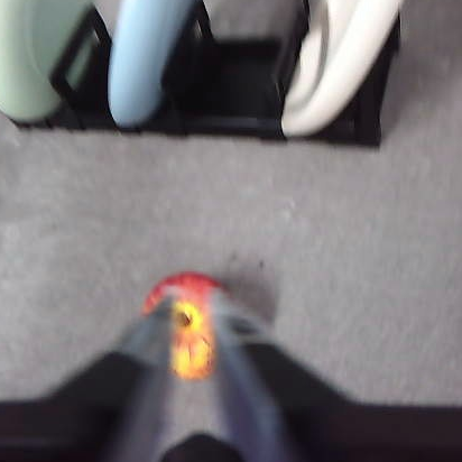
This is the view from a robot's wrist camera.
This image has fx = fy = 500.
**Do you know how far the fingertips are from the apple at (183, 290) in cm? Digits only.**
21.1

